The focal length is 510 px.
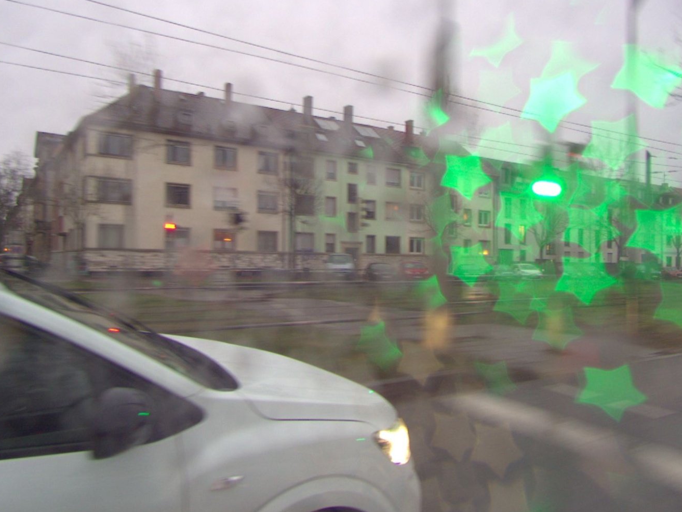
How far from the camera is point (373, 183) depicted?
48.3 metres

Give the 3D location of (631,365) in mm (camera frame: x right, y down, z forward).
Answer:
(3846, 1399, 7297)

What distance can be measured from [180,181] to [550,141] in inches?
1304

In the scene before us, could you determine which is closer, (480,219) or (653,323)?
(653,323)

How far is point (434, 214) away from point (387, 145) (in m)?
45.7

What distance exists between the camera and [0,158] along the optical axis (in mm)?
32327

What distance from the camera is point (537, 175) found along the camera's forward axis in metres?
8.22

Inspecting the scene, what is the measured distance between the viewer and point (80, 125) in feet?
113

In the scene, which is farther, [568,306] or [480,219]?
[480,219]

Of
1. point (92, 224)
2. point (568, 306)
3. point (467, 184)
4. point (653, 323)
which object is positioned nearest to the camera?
point (653, 323)

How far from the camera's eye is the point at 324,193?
44956 millimetres

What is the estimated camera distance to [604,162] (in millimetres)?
31041

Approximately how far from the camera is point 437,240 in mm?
7003

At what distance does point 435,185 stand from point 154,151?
33.2m

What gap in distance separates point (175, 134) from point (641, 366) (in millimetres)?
35379

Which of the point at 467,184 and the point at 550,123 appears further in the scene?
the point at 467,184

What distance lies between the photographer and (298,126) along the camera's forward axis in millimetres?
8490

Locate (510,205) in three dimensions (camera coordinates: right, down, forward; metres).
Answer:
(18.99, -5.56, 60.24)

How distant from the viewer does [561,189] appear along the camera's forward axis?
8.25 meters

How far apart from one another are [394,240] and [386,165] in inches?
273

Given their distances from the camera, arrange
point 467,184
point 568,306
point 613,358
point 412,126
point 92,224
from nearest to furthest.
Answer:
point 412,126 → point 613,358 → point 568,306 → point 92,224 → point 467,184

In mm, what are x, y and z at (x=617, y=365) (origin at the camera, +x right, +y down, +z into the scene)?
(3695, 1414, 7340)

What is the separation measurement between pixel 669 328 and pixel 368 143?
41.6 metres
